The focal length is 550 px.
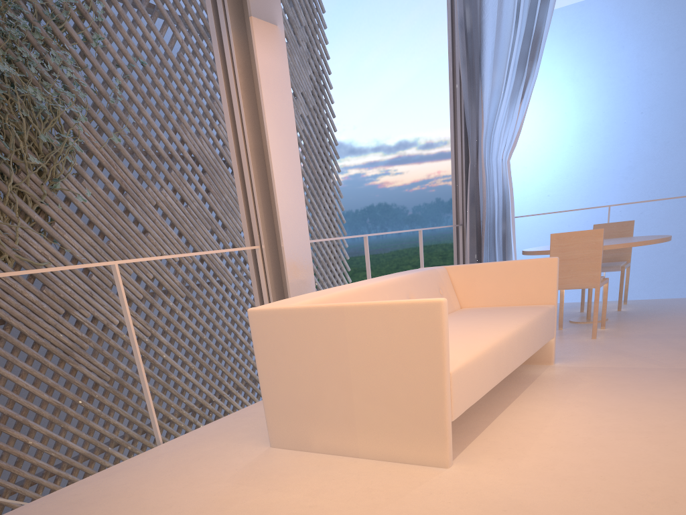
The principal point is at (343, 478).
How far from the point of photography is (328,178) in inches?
202

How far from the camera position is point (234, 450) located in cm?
145

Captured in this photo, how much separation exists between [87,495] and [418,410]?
0.78m

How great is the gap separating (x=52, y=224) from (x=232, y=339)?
1475mm

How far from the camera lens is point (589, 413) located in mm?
1408

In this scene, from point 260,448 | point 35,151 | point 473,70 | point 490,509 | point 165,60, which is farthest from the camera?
point 165,60

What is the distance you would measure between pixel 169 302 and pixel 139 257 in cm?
32

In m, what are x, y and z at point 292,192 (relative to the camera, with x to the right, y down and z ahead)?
(-0.16, -0.92, 1.77)

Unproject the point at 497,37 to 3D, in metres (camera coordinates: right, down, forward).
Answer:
(0.78, -2.22, 2.78)

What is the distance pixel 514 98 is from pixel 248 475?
108 inches

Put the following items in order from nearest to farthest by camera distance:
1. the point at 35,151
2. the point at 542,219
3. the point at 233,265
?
the point at 35,151 < the point at 233,265 < the point at 542,219

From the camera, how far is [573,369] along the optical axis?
5.99 feet

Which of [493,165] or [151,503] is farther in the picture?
[493,165]

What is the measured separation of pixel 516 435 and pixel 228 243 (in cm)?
327

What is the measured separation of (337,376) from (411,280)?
26.5 inches

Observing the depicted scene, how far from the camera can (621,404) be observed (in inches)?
57.0

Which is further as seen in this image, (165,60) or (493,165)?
(165,60)

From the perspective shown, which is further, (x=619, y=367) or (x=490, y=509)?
(x=619, y=367)

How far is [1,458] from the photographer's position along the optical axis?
2.65 metres

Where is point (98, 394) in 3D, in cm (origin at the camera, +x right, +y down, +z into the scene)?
(-135, -47, 304)

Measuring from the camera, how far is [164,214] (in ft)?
11.3

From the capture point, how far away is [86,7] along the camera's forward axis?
274 cm

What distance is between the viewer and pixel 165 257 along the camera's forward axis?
1506 mm
